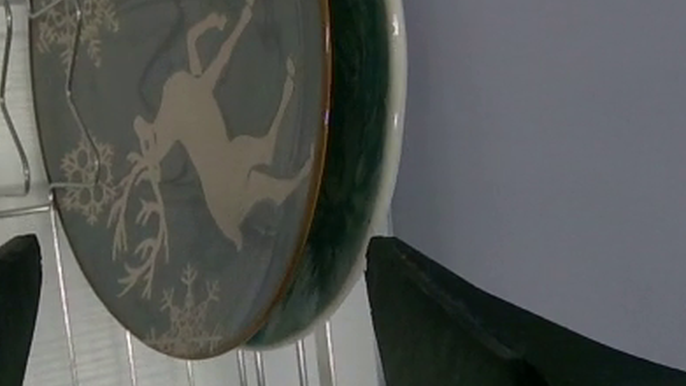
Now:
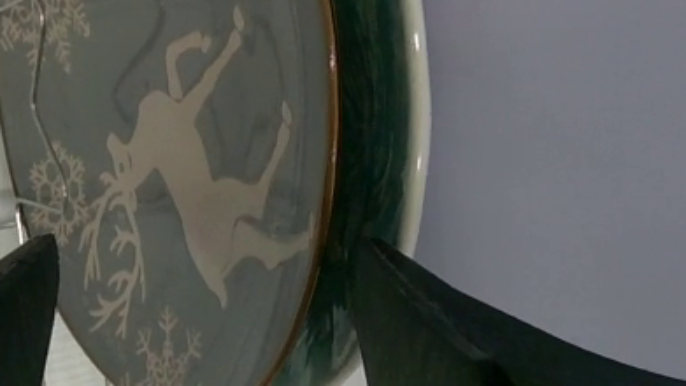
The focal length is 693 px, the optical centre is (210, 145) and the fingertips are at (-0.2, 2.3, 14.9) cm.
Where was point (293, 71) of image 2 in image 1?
[295, 31]
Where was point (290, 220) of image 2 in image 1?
[293, 158]
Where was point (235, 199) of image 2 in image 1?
[248, 152]
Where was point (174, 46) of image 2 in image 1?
[194, 30]
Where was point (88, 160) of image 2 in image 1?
[116, 145]
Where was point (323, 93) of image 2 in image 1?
[319, 43]
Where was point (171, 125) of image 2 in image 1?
[191, 98]
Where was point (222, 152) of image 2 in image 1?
[236, 116]
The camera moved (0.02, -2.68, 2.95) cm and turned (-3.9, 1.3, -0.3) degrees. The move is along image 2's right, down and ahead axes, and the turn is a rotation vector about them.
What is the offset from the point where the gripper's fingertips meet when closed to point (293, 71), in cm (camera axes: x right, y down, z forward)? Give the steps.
Match in image 1: (295, 31)
Lens distortion: small
Without the rotation = (295, 31) rotated by (3.9, -1.3, 0.3) degrees = (281, -17)
Parallax in y = -17 - 71 = -88 px
Pixels from centre = -17 - 145 = -162 px
Depth = (focal length * move down - pixels from centre * move ahead) / parallax = (693 * (-2.68) - (-162) * 2.95) / (-88) = (-1857.24 - (-477.9)) / (-88) = -1379.34 / (-88) = 15.7 cm
Right of the camera = (x - centre x) * depth / focal length = (293 - 210) * 15.7 / 693 = 1.9 cm
Down from the camera = (y - centre y) * depth / focal length = (71 - 145) * 15.7 / 693 = -1.7 cm
Offset = (right, down, depth) - fingertips = (1.9, -1.7, 15.7) - (-0.2, 2.3, 14.9) = (2.1, -4.0, 0.8) cm
Would closing now pinch that exact spot? no
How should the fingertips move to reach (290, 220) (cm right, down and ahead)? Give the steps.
Match in image 1: (293, 158)
Lens distortion: small
Without the rotation = (293, 158) rotated by (3.9, -1.3, 0.3) degrees = (277, 111)
Parallax in y = 111 - 220 = -109 px
Pixels from centre = 111 - 145 = -34 px
Depth = (focal length * move down - pixels from centre * move ahead) / parallax = (693 * (-2.68) - (-34) * 2.95) / (-109) = (-1857.24 - (-100.3)) / (-109) = -1756.94 / (-109) = 16.1 cm
Right of the camera = (x - centre x) * depth / focal length = (290 - 210) * 16.1 / 693 = 1.9 cm
Down from the camera = (y - centre y) * depth / focal length = (220 - 145) * 16.1 / 693 = 1.7 cm
Offset = (right, down, depth) - fingertips = (1.9, 1.7, 16.1) - (-0.2, 2.3, 14.9) = (2.1, -0.6, 1.2) cm
Would closing now pinch that exact spot? maybe
